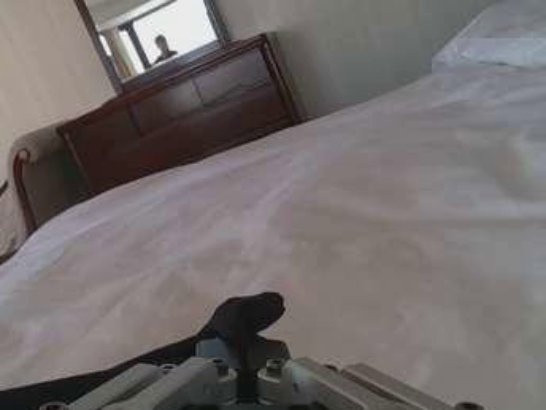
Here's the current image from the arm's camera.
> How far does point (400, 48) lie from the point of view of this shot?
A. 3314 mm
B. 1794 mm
A
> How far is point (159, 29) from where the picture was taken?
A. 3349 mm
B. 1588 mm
A
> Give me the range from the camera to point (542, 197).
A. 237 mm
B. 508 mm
B
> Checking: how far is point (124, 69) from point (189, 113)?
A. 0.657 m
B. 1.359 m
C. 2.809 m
A
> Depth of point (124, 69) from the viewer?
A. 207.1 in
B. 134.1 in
B
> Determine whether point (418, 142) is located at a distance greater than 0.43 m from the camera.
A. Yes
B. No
A
